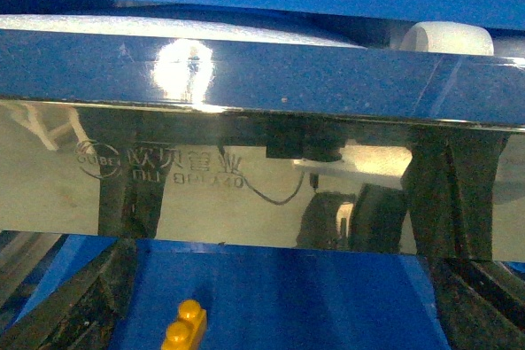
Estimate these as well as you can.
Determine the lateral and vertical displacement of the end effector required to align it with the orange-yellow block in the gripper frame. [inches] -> 3.2 left, 12.3 down
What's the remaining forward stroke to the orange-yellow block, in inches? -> 7.6
